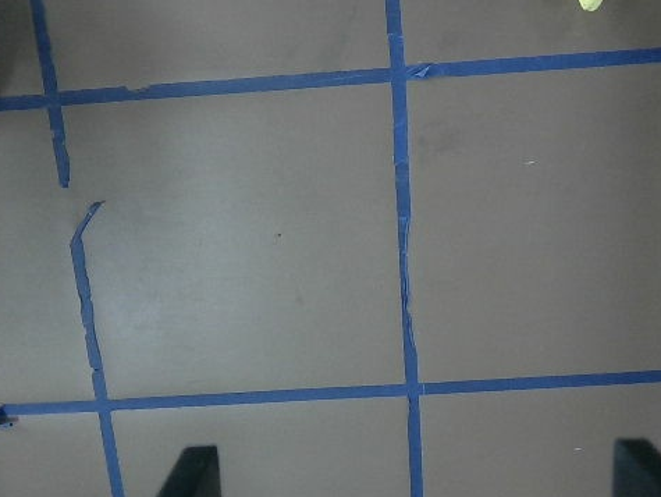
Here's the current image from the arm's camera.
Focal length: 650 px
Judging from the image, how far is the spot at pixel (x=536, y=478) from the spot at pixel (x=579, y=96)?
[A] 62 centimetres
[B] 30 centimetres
[B]
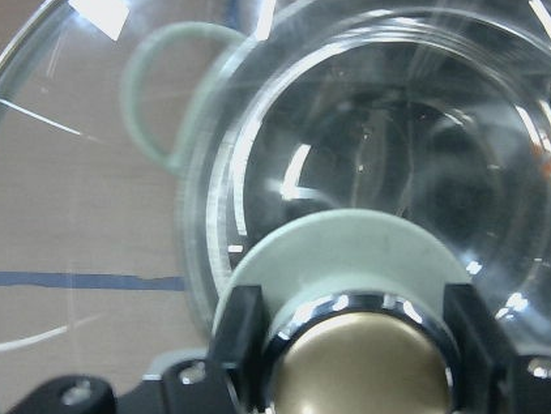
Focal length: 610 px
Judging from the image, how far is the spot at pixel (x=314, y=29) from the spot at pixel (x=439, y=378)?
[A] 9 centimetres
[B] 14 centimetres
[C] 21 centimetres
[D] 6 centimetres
[B]
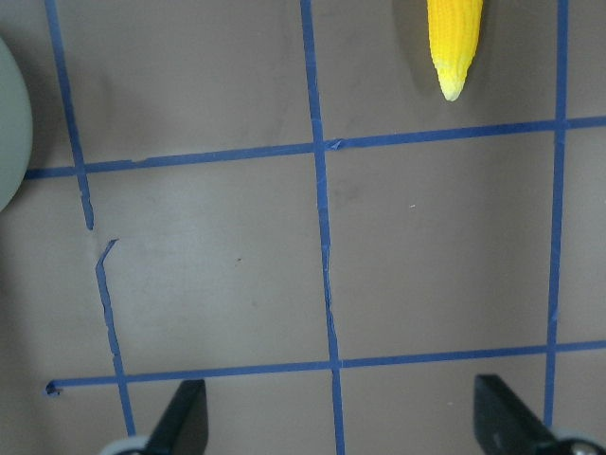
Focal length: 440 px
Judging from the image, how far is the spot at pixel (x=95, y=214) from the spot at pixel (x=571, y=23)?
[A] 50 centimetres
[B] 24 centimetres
[A]
